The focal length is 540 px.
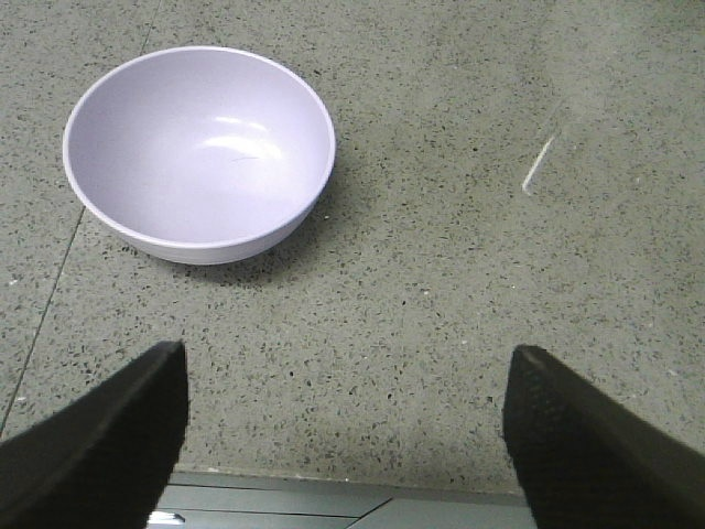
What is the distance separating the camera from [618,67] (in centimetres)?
44.2

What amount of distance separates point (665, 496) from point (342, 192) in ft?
0.938

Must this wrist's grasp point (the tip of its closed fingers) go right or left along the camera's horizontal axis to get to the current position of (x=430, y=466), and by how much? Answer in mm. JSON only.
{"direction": "right", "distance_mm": 38}

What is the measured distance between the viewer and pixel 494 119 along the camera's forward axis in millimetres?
394

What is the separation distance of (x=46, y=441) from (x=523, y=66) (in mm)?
428

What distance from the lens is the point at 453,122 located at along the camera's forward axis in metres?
0.387

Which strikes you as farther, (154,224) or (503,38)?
(503,38)

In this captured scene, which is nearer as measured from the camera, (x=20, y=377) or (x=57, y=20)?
(x=20, y=377)

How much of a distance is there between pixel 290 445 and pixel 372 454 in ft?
0.131

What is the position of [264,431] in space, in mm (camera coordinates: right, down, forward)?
(-41, 88, 264)

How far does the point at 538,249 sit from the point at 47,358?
277 mm

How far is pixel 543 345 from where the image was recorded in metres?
0.305

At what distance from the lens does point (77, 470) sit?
0.236ft

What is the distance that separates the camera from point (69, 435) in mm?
78

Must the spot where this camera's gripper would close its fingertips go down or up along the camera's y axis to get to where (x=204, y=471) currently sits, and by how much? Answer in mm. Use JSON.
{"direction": "down", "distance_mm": 72}

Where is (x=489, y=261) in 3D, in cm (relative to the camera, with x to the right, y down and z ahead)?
(8.3, 0.9, 33.0)

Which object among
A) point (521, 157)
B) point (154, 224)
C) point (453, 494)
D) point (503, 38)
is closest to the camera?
point (453, 494)

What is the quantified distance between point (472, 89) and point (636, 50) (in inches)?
6.37

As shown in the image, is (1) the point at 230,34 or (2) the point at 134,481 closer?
(2) the point at 134,481

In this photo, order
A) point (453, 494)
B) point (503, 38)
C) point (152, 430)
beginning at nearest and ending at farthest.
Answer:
point (152, 430), point (453, 494), point (503, 38)

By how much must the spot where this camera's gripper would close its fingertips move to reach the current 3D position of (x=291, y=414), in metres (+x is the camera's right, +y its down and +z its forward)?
(-0.029, 0.052, 0.149)

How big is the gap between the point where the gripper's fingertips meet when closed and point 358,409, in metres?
0.162

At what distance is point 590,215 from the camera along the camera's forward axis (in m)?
0.358

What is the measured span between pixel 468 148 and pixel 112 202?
228 millimetres

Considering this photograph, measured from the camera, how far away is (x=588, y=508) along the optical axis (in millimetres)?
85

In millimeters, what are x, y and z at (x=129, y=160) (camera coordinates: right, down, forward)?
(-123, -49, 305)

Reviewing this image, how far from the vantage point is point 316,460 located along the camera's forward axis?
0.854ft
